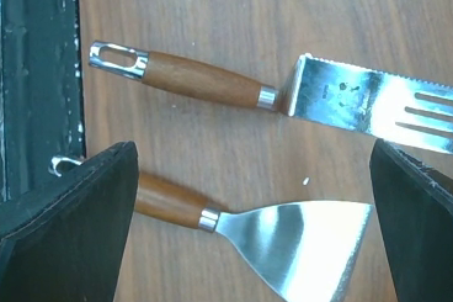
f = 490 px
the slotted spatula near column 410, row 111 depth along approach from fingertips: 12.8 cm
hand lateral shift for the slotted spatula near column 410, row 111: right: 11.0 cm
